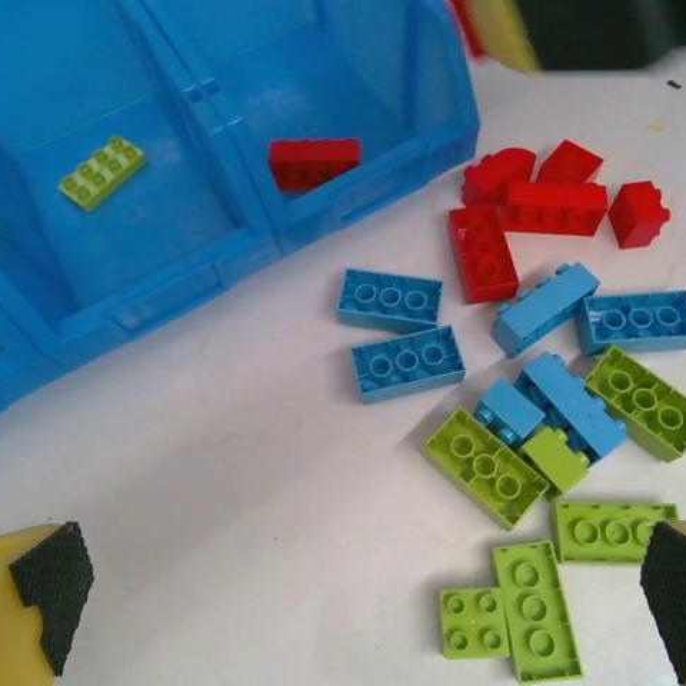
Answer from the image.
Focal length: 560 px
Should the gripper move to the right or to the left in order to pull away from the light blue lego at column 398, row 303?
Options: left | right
left
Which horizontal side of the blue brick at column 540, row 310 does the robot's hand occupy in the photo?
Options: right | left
left
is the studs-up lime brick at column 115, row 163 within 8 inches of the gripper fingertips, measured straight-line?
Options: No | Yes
No
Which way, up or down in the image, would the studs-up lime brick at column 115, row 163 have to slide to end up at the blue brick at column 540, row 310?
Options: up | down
down
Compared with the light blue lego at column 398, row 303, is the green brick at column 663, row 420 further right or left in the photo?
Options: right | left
right
